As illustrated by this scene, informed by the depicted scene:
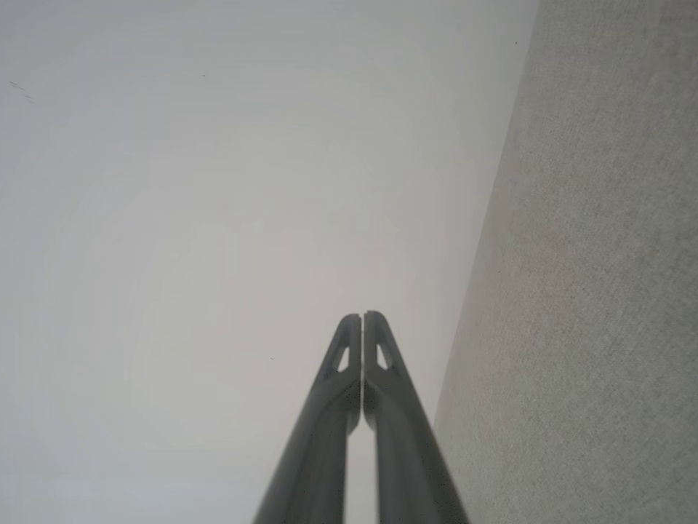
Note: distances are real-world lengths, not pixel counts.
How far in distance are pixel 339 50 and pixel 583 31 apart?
320mm

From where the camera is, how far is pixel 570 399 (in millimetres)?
227

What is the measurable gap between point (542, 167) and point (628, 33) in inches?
4.23

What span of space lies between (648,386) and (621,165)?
0.365 feet

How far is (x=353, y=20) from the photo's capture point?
452 mm

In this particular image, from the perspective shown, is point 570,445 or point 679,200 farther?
point 570,445

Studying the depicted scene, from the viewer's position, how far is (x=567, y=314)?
0.760 feet

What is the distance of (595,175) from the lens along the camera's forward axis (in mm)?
205

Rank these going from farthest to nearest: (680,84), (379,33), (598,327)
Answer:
(379,33)
(598,327)
(680,84)

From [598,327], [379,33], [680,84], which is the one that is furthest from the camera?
[379,33]

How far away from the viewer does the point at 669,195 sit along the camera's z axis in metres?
0.152

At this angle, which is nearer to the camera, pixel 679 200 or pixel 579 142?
pixel 679 200

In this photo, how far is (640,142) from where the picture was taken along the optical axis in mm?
169

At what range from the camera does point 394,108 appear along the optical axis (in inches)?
19.63

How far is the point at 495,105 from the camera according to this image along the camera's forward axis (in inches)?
19.47

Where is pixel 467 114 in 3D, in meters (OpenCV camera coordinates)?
(0.166, -0.207, 0.501)

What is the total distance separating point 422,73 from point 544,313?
367 mm

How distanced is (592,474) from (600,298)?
106 mm

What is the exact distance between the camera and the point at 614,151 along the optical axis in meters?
0.189

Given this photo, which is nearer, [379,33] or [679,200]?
[679,200]

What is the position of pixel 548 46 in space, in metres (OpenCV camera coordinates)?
(0.158, -0.171, 0.277)

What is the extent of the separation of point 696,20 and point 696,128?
46 millimetres

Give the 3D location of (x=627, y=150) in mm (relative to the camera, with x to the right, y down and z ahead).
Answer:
(142, -57, 178)
